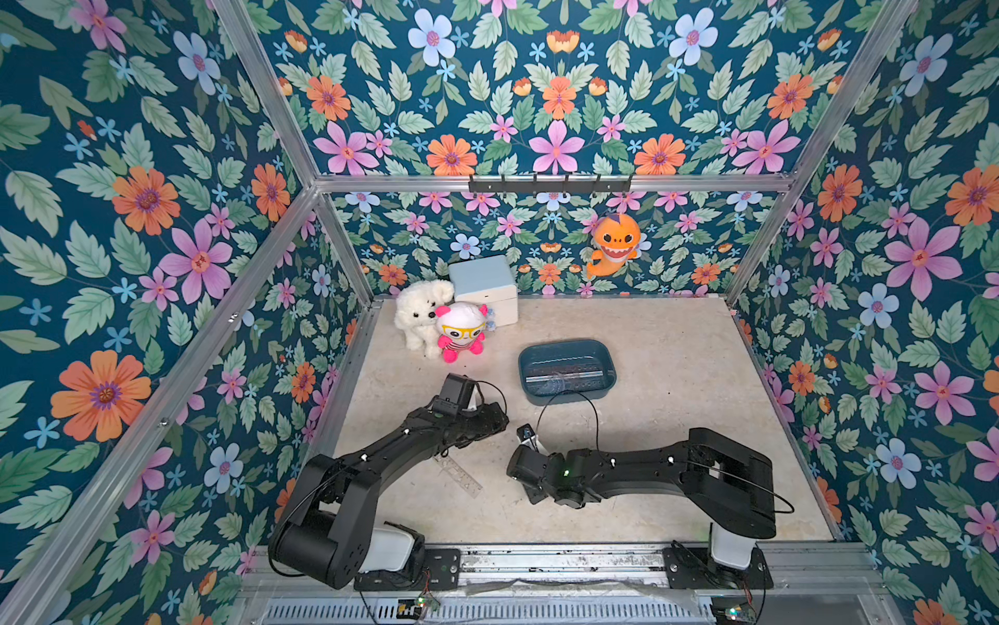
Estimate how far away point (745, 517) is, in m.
0.445
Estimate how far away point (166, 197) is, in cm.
59.8
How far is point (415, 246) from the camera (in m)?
1.120
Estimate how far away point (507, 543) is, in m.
0.793
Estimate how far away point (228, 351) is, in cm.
72.5
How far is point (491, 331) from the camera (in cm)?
113.3
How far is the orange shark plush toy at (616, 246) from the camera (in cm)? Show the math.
Edges: (596, 242), (637, 251)
True size ≈ 11.2 cm
Size in the image = √((637 - 596)² + (251 - 242)²) = 42 px
Focal length ≈ 380 px
Distance from the camera = focal length × true size / size in the image = 380 × 11.2 / 42 = 101.3 cm
